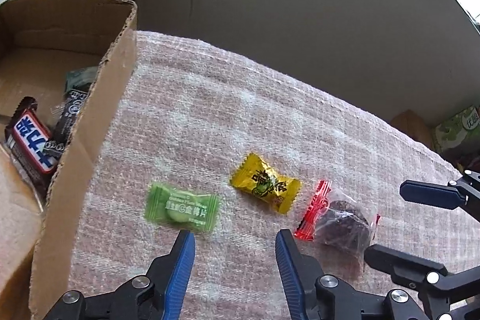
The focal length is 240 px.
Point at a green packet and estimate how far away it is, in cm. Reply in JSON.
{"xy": [174, 206], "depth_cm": 15.3}
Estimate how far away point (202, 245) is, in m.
0.156
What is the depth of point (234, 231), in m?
0.164
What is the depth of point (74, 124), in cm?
9.3
